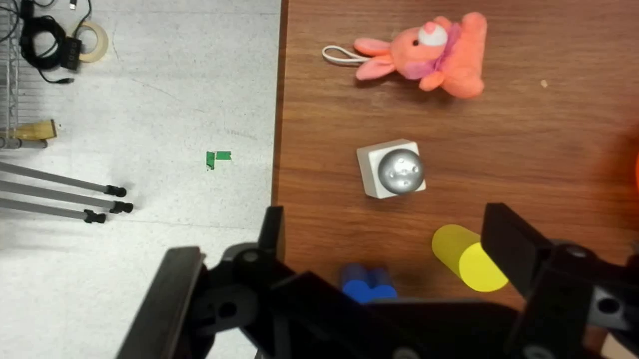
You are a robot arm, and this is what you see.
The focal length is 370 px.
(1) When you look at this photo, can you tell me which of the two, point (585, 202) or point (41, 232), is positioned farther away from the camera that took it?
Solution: point (41, 232)
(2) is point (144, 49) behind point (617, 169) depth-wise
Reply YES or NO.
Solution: YES
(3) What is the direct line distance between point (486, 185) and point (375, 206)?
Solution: 83mm
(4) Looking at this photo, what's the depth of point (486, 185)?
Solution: 272mm
